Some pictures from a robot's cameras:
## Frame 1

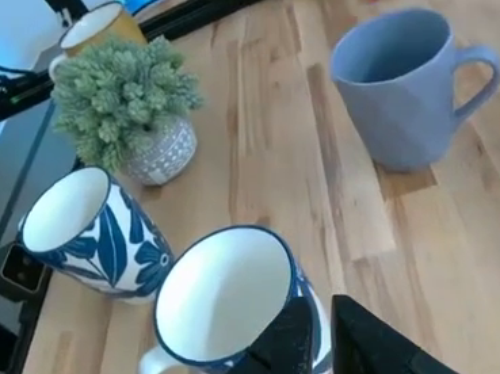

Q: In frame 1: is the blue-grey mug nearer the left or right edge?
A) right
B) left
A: A)
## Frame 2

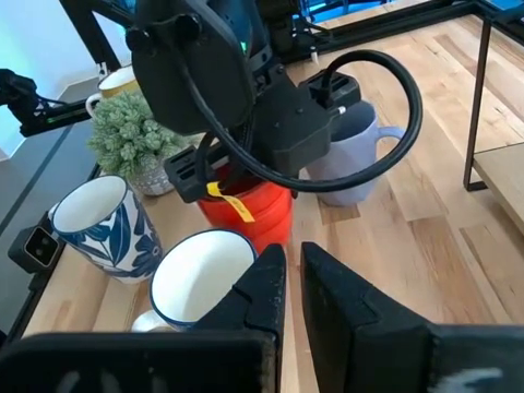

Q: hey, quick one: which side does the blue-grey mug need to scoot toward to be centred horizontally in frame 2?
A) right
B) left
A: A)
